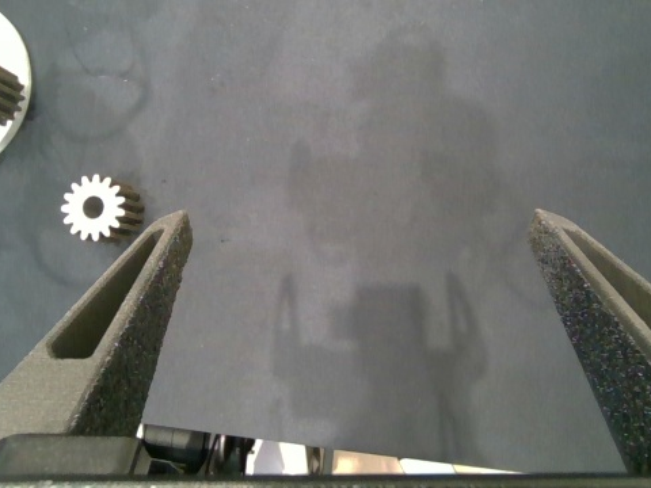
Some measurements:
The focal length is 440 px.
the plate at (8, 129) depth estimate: 30.2cm.
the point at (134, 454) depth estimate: 6.1cm.
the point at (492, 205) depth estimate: 27.5cm.
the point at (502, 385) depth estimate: 26.6cm.
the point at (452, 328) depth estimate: 27.2cm.
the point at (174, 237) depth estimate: 11.2cm.
